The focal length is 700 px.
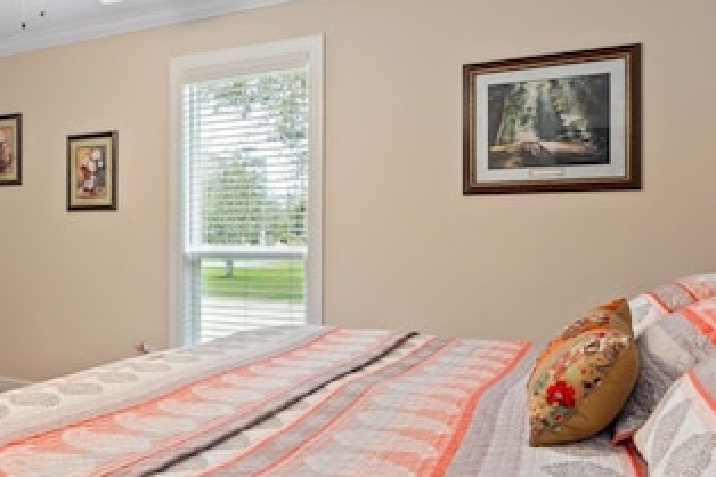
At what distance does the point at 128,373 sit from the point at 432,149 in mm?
2171

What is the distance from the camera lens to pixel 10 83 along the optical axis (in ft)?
15.2

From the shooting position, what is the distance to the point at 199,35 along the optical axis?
4.12m

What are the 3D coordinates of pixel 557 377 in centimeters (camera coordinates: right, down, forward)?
(40, 29, 157)

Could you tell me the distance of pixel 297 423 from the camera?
156 cm

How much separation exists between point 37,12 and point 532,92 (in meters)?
2.94

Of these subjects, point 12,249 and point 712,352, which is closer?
point 712,352

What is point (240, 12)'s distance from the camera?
4039 mm

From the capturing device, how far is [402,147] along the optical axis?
3722mm

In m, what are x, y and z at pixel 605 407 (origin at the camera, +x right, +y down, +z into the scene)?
(0.48, 0.34, 1.53)

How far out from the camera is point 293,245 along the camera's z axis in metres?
4.02

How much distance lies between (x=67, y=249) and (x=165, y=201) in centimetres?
88

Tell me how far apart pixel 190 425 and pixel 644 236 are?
2.51m

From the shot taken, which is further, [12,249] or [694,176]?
[12,249]

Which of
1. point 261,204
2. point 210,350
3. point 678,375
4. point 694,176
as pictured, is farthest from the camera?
point 261,204

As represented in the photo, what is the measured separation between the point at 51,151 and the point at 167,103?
1006mm

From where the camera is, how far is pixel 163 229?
420cm

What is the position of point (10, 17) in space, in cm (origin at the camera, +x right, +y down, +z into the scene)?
(-223, -143, 415)

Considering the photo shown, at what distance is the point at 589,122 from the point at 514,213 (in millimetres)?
519

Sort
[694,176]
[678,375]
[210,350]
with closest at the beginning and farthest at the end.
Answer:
[678,375], [210,350], [694,176]

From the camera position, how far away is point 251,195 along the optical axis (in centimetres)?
407

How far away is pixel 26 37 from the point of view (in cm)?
451

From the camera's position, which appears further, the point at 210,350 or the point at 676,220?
the point at 676,220
